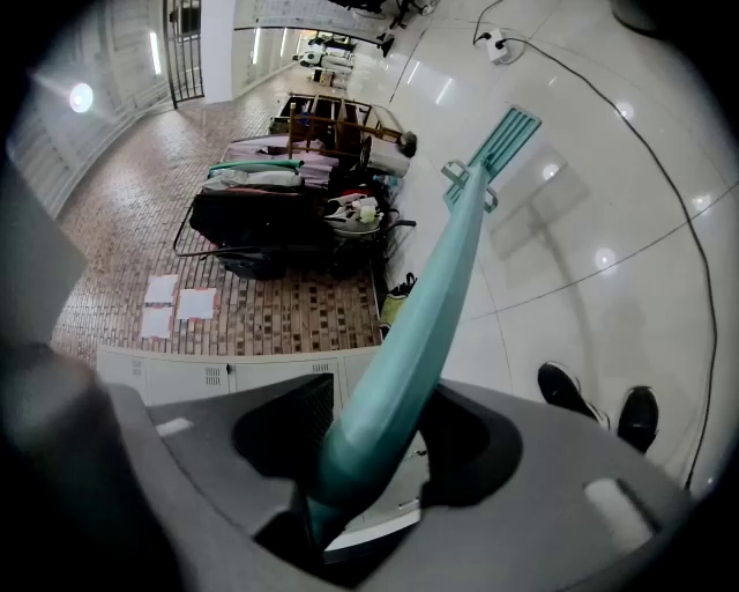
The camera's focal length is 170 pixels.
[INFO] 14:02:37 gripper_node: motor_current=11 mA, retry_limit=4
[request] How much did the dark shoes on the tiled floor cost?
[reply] The photo can't show what the shoes cost.
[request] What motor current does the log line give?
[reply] 11 mA
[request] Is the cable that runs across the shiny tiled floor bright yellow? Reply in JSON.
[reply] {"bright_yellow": false, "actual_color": "black"}
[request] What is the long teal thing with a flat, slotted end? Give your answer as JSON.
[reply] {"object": "slotted spatula or turner"}
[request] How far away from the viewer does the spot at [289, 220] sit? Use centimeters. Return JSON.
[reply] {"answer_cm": 87.6}
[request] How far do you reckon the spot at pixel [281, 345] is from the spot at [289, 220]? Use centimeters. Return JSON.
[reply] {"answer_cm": 72.9}
